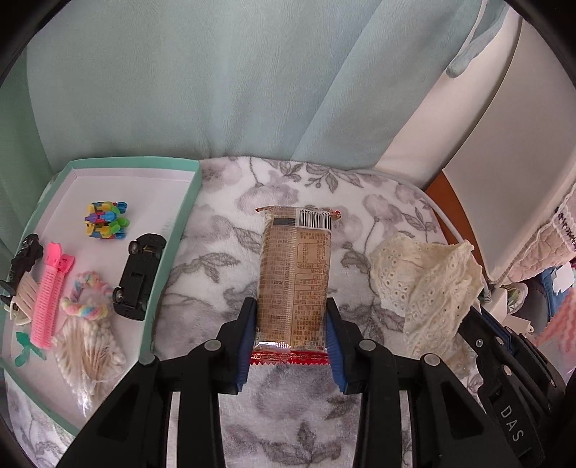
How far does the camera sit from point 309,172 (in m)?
0.275

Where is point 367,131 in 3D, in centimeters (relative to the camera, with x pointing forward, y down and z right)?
(23.4, -14.2, 9.9)

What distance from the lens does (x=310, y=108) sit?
0.206 metres

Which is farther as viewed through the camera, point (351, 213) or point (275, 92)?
point (351, 213)

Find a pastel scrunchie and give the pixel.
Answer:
(86,299)

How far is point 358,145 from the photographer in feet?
0.845

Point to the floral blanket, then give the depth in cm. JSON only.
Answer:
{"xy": [223, 252], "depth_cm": 19.8}

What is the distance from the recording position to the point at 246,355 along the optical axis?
3.24 inches

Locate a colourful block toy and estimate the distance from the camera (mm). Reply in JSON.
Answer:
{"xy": [106, 220], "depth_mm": 151}

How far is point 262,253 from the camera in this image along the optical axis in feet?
0.401

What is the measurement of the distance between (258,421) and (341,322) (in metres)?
0.114

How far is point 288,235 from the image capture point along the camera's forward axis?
0.122 m

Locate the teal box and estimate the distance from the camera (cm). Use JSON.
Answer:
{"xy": [173, 248], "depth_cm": 17.7}

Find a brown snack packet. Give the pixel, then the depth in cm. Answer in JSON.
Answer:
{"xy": [295, 274], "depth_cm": 11.3}

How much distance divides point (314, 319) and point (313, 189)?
187mm

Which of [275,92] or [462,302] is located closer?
[462,302]

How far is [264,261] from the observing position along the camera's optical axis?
0.119 meters

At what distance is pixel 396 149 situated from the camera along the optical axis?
287mm

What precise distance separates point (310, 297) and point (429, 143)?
327 millimetres

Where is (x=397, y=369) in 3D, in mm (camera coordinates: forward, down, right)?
(66, 46, 41)

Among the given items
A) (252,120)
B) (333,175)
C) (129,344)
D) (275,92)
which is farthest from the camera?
(333,175)

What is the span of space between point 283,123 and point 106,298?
0.252m

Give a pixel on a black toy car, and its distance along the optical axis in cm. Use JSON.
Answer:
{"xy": [139, 275], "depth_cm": 14.5}
